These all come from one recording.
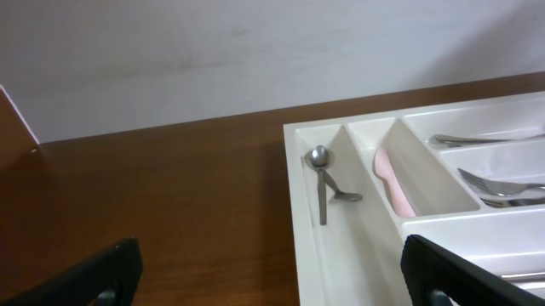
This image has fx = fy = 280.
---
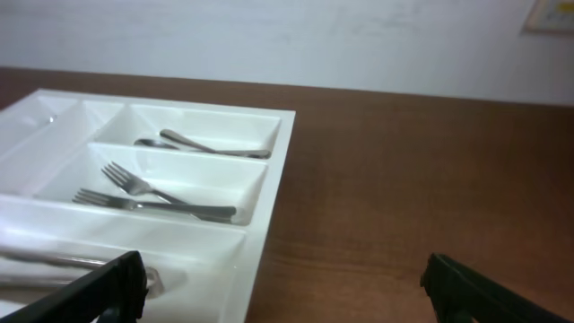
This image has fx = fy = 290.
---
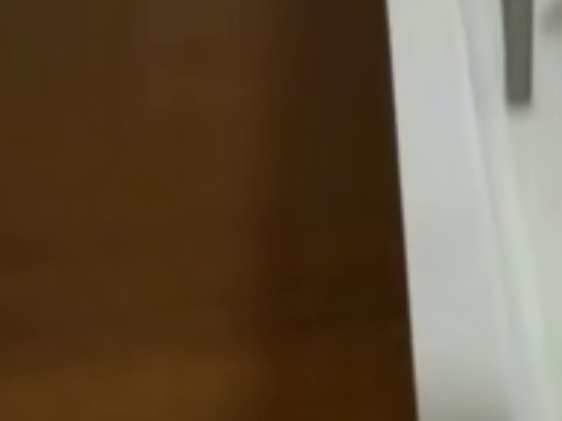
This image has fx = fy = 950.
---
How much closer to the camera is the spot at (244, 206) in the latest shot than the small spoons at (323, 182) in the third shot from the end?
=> 0.121 m
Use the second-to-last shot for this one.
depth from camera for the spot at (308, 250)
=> About 0.316 m
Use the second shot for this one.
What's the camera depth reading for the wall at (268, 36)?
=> About 0.578 m
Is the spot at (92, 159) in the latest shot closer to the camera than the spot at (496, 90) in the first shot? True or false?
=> True
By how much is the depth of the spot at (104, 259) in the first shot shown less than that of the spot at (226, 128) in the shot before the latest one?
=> 0.378 m
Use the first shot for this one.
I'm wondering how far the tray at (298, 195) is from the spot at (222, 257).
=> About 0.108 m
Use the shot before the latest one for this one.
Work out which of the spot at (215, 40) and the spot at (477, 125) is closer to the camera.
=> The spot at (477, 125)
